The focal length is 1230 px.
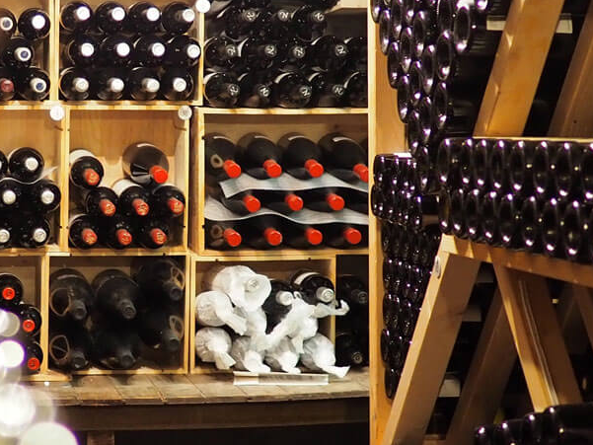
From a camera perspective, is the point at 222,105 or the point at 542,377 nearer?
the point at 542,377

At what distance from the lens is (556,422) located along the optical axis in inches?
86.3

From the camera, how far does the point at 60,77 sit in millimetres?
4782

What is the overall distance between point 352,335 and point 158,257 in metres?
0.84

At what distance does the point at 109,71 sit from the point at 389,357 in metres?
1.98

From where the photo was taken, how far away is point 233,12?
16.3 feet

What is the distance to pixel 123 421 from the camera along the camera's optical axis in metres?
4.38

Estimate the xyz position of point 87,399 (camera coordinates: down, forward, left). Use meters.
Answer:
(0.61, 4.35, 0.73)

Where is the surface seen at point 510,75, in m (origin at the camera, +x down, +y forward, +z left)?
(-0.29, 2.42, -0.42)

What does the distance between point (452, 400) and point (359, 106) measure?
2075 mm

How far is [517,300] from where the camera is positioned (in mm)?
2555

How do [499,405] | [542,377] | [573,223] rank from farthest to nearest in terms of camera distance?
[499,405] > [542,377] > [573,223]

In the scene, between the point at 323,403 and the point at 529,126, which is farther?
the point at 323,403

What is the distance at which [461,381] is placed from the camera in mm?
3135

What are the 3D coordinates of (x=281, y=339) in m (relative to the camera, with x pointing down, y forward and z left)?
(0.45, 4.75, 0.06)

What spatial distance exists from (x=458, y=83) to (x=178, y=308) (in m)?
2.54

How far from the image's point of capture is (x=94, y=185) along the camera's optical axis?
4861mm

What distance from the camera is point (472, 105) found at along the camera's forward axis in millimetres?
2593

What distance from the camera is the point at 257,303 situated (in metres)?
4.78

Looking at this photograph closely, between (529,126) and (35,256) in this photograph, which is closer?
(529,126)

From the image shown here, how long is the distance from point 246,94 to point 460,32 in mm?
2443

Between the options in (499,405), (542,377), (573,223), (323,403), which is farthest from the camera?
(323,403)

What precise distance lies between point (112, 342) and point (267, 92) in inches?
44.6
